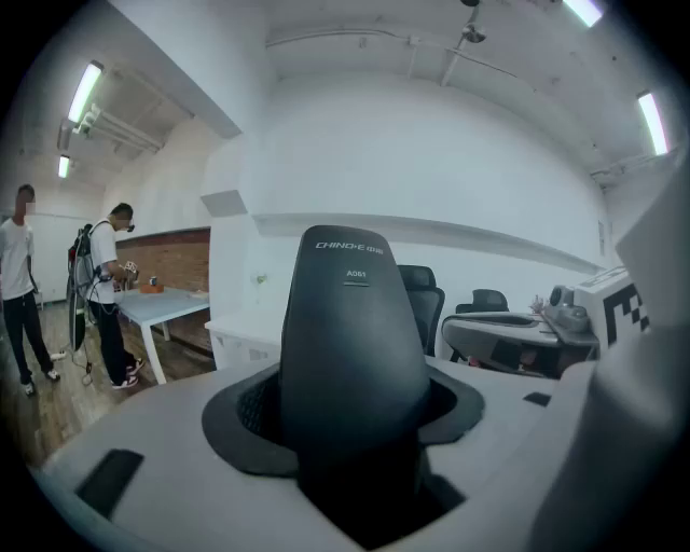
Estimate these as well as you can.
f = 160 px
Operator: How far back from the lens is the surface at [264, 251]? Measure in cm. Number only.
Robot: 126.6
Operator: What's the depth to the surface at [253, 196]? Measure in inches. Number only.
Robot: 42.5
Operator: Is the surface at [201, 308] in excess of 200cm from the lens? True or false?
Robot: false
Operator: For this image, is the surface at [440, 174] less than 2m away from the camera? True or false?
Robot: true
